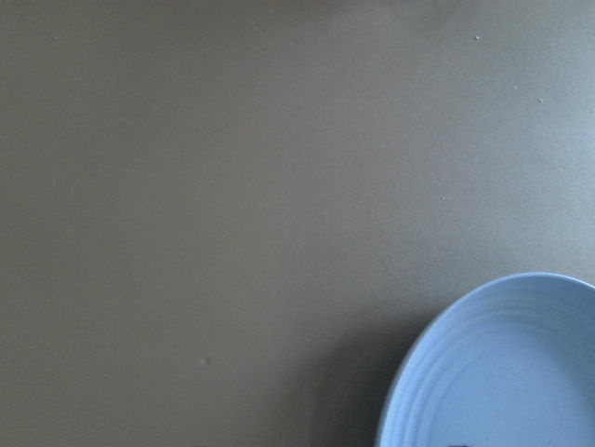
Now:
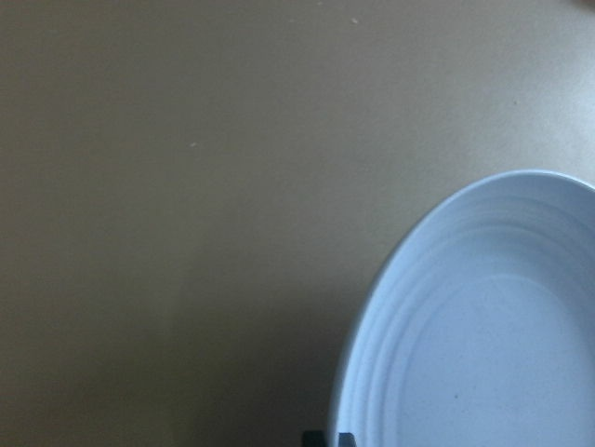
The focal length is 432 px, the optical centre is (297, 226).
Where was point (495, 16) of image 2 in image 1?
out of view
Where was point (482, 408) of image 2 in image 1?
out of view
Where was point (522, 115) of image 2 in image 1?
out of view
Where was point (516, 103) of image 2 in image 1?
out of view
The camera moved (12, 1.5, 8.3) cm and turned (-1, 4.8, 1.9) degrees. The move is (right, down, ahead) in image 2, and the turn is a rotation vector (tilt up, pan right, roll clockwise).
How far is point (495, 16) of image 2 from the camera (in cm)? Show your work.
In image 1: out of view, so can't triangulate
Depth by eye: about 29.9 cm
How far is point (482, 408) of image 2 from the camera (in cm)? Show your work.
In image 1: out of view, so can't triangulate
Depth by eye: about 19.3 cm
